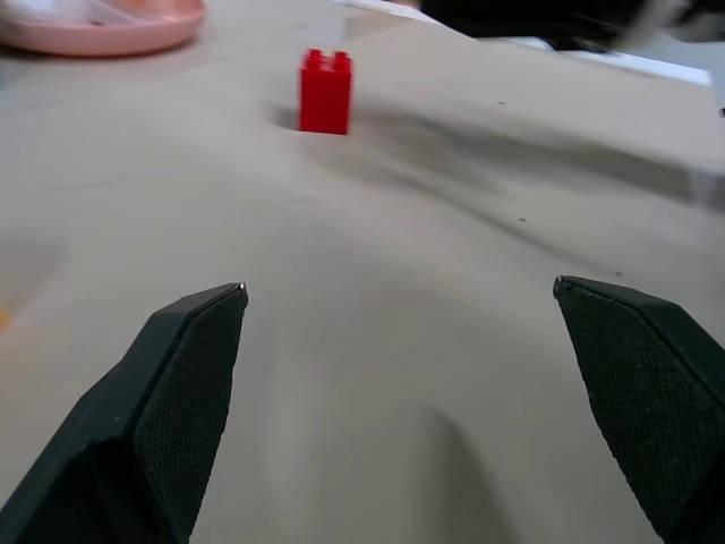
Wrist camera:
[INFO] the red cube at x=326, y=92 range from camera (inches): 10
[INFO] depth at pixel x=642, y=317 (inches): 3
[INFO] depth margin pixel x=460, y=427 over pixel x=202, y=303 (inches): 2
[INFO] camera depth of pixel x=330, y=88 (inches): 10
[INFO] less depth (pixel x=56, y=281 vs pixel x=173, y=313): pixel x=173, y=313
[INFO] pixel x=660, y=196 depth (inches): 10
